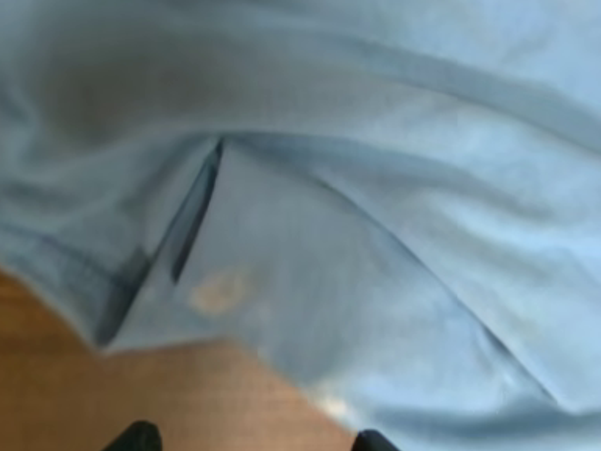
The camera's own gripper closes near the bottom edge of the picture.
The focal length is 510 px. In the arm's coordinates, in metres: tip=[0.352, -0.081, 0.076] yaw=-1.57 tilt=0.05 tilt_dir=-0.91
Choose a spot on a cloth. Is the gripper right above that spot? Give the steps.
Cloth: at (405, 183)
Where the gripper would land: (247, 269)
Gap right in the image ≈ 0.049 m
Gap up in the image ≈ 0.030 m
Image right, in the arm's axes = (cos(yaw), sin(yaw)) = (cos(-1.57), sin(-1.57)) = (0.001, -1.000)
Image up, in the arm's axes = (-sin(yaw), cos(yaw)) = (1.000, 0.001)
Move = gap right × image right + gap up × image up = 0.049 × (0.001, -1.000) + 0.030 × (1.000, 0.001) = (0.030, -0.049) m
New position = tip + move = (0.352, -0.081) + (0.030, -0.049) = (0.382, -0.130) m
Distance to move = √(0.030² + (-0.049)²) = 0.057 m
Lined up (within 0.02 m)? 0.057 ≥ 0.02, so no
